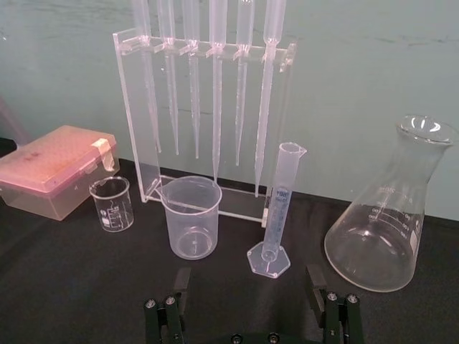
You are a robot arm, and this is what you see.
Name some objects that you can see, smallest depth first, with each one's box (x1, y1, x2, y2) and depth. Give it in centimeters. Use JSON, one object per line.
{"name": "plastic pipette", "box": [255, 0, 286, 197], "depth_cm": 21.6}
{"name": "plastic pipette", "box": [235, 0, 255, 166], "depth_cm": 22.7}
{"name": "plastic pipette", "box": [182, 0, 200, 158], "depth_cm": 23.3}
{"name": "plastic pipette", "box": [208, 0, 227, 182], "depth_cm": 24.2}
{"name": "plastic pipette", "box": [132, 0, 161, 153], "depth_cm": 24.2}
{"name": "glass erlenmeyer flask", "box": [324, 115, 458, 292], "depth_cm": 25.3}
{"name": "clear acrylic pipette rack", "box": [113, 28, 296, 226], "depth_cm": 25.8}
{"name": "plastic pipette", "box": [247, 143, 306, 278], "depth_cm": 28.0}
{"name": "clear plastic beaker", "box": [159, 176, 222, 260], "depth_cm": 28.3}
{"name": "clear plastic beaker", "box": [90, 176, 133, 232], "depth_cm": 30.0}

